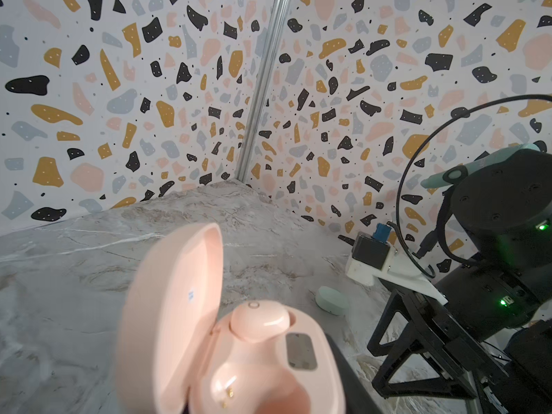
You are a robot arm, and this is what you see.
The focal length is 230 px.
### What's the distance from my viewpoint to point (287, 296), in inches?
17.0 inches.

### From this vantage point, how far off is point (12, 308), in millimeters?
261 millimeters.

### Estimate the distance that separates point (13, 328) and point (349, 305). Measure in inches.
19.8 inches.

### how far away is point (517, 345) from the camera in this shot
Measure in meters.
0.356 meters.

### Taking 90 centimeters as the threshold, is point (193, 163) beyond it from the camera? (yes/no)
No.

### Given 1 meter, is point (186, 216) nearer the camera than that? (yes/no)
Yes.

